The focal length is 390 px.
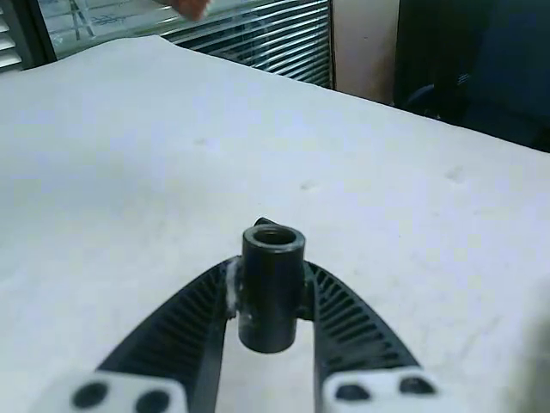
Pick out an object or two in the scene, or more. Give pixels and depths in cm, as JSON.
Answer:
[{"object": "black sleeve", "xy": [271, 285], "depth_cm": 12.0}]

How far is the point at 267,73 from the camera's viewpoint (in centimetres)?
57.2

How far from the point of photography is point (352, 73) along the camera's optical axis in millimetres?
1321

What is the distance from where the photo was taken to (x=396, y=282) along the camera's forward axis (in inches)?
10.50

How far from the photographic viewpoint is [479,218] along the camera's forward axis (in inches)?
12.71

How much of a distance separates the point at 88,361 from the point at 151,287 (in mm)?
56

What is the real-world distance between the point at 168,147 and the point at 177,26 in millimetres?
522

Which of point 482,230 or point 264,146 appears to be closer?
point 482,230

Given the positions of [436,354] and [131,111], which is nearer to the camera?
[436,354]

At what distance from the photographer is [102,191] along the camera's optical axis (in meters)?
0.339

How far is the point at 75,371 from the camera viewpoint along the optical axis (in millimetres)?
212

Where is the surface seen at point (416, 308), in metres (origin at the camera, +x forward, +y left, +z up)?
(0.251, -0.086, -0.065)

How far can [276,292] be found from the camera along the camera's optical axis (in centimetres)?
12.1

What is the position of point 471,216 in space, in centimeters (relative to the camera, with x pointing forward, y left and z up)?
(32.5, -15.7, -0.8)

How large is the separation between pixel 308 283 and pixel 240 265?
24mm

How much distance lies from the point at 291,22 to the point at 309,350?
98.4 centimetres

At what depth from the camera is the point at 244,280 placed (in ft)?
0.409
